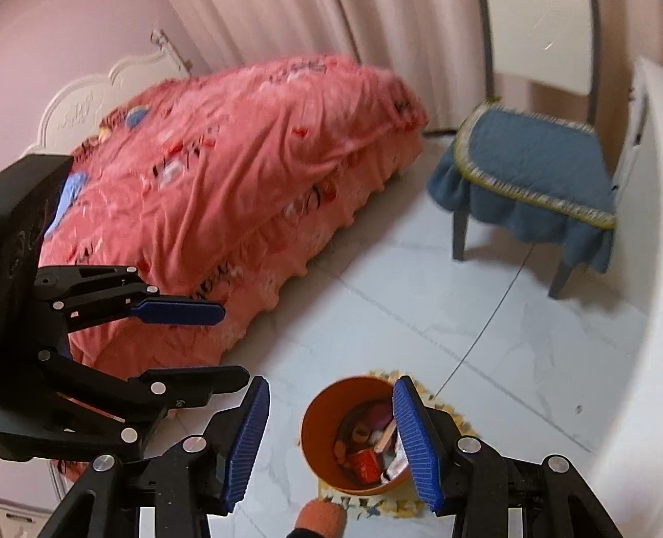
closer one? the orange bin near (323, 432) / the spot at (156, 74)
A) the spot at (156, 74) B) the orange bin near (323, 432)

B

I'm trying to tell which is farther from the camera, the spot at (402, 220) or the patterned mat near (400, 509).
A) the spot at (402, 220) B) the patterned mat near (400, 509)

A

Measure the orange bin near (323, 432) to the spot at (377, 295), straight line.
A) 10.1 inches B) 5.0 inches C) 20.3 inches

C

